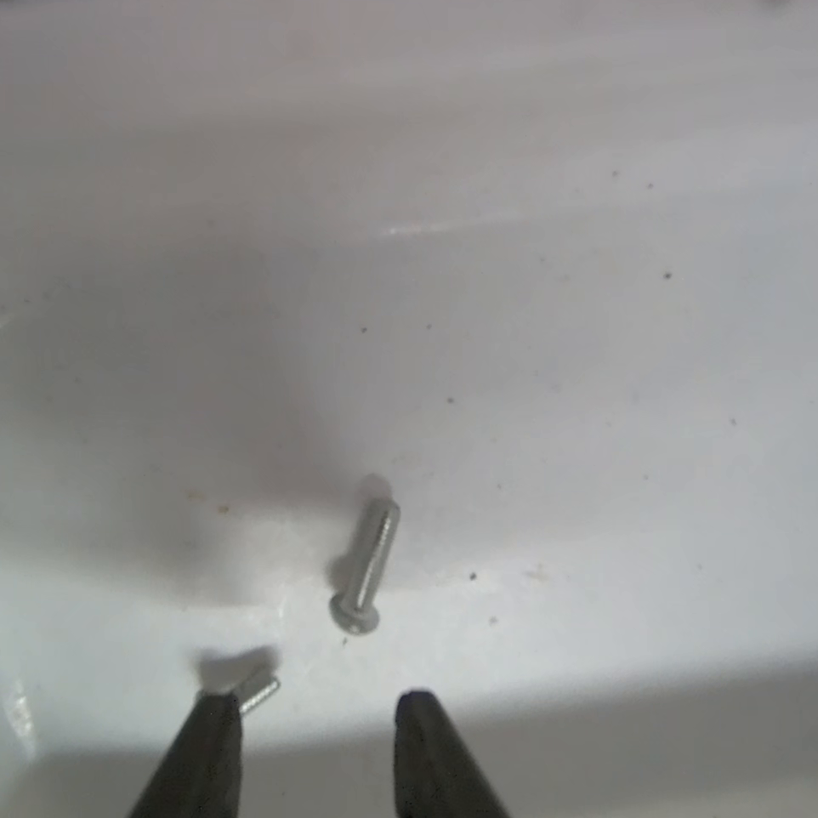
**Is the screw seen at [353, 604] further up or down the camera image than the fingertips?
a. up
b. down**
a.

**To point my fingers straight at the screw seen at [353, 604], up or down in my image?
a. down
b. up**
b.

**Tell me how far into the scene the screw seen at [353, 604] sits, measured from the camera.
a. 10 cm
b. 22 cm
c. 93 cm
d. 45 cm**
a.

